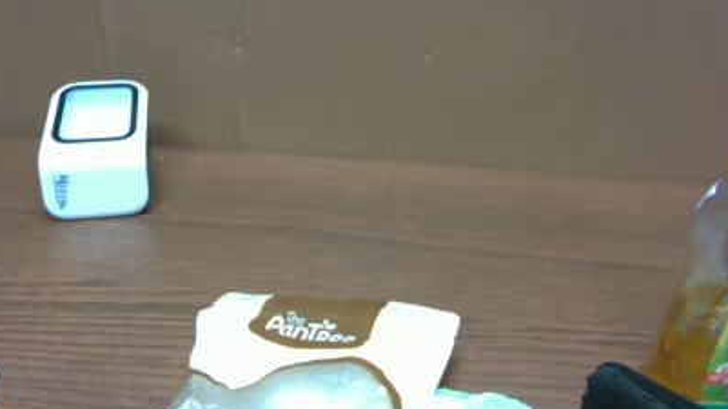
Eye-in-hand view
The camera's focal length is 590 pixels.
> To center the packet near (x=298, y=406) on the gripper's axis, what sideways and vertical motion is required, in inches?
Left 0.1 inches, down 5.4 inches.
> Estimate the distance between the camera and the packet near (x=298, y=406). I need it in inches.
10.7 inches.
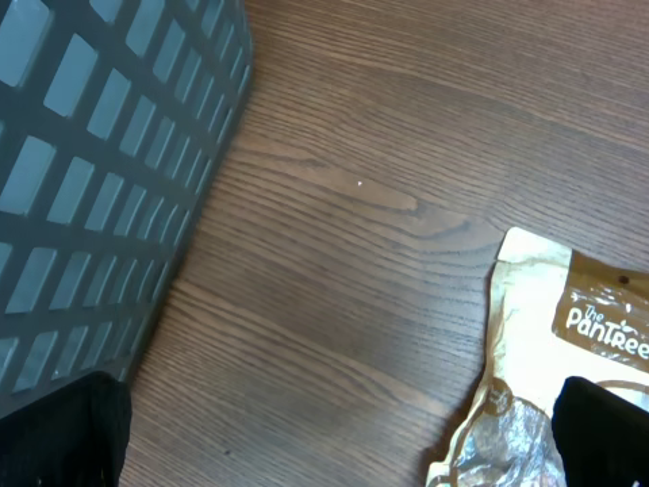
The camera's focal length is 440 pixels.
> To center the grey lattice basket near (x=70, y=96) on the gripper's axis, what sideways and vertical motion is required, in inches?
Left 3.6 inches, up 2.0 inches.
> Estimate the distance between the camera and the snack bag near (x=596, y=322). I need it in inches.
10.8 inches.
